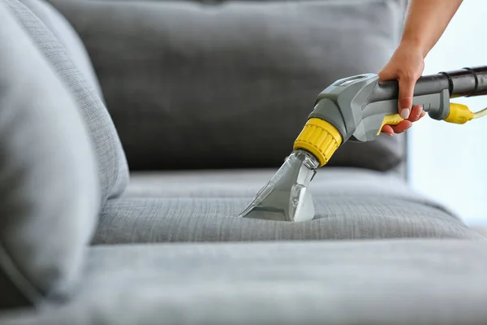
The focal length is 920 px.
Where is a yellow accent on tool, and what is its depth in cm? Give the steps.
Pixel: (319, 139)
Opposite edges: (301, 131), (336, 149)
Size in pixels = √((336 - 301)² + (149 - 131)²) = 39 px
True size ≈ 6.1 cm
Distance from the camera = focal length · true size / size in pixels = 920 · 6.1 / 39 = 143.9 cm
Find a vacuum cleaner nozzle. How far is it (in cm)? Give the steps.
Pixel: (286, 192)
Opposite edges: (264, 218), (315, 158)
Size in pixels = √((315 - 264)² + (218 - 158)²) = 79 px
True size ≈ 12.3 cm
Distance from the camera = focal length · true size / size in pixels = 920 · 12.3 / 79 = 143.2 cm
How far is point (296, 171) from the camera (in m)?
1.43
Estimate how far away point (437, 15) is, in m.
1.71
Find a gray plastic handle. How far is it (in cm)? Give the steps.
Pixel: (375, 103)
Opposite edges: (308, 116), (448, 93)
Size in pixels = √((448 - 308)² + (116 - 93)²) = 142 px
True size ≈ 22.9 cm
Distance from the camera = focal length · true size / size in pixels = 920 · 22.9 / 142 = 148.4 cm
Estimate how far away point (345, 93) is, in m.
1.44
